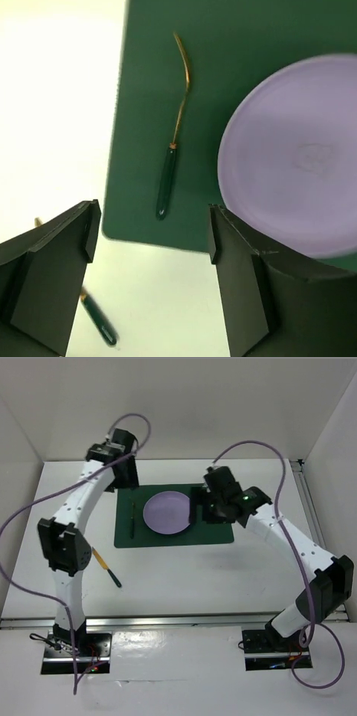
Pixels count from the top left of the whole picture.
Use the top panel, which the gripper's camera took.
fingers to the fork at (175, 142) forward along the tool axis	14.5 centimeters
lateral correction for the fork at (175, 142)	right
